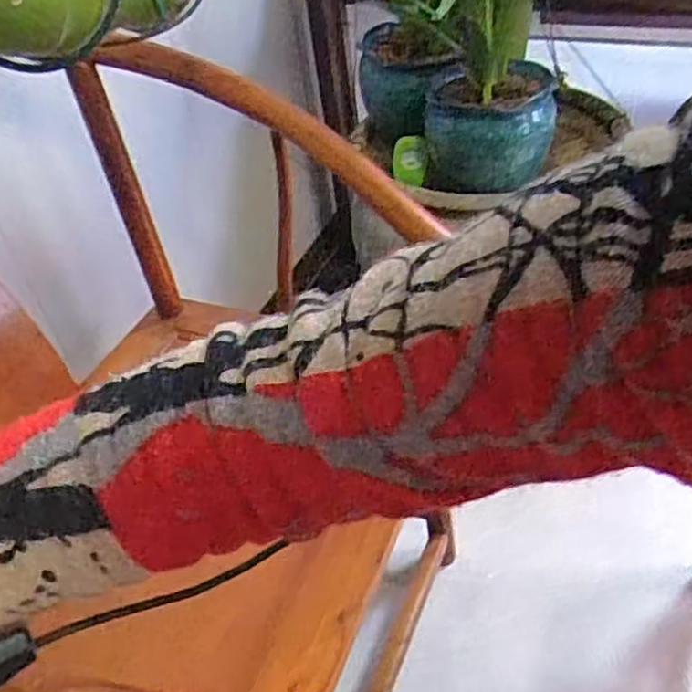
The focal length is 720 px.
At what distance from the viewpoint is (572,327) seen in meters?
0.21

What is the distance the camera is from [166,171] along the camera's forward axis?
1.15 metres

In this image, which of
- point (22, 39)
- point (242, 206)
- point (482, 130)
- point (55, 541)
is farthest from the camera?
point (242, 206)

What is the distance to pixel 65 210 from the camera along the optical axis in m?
0.95

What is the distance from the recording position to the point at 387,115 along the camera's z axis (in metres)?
1.20

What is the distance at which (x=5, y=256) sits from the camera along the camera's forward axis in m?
0.96

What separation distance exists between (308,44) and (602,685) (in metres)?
1.04

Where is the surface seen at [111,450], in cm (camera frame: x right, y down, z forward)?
(-9.4, 4.2, 29.1)

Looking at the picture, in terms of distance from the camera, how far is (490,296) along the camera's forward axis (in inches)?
8.94

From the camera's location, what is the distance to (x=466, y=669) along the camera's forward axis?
37.86 inches

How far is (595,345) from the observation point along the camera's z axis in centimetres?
21.0

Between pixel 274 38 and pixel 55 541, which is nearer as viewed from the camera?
pixel 55 541

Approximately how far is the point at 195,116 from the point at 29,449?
0.82 metres

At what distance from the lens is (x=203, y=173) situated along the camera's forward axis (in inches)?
46.72

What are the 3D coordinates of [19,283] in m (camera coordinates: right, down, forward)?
(-0.443, -0.085, 0.984)

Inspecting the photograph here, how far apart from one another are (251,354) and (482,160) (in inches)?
28.62

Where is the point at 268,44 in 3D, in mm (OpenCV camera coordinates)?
(-122, -479, 1130)

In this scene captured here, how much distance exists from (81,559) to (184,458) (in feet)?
0.20

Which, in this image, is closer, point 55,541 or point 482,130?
point 55,541

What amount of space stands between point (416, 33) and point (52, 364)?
717 millimetres

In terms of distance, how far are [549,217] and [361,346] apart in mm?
80

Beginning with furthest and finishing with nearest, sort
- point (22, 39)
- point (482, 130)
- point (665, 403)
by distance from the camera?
point (482, 130)
point (22, 39)
point (665, 403)
